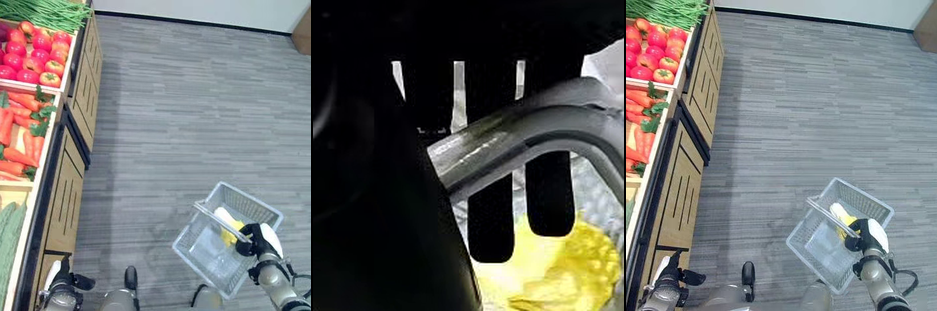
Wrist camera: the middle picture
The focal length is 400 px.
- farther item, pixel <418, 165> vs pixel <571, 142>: pixel <571, 142>
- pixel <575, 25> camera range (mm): 62
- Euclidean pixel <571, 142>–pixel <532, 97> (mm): 15
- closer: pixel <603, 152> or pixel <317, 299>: pixel <317, 299>
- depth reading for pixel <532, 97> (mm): 95
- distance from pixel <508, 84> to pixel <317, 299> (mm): 64
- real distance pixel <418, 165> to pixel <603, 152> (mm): 59
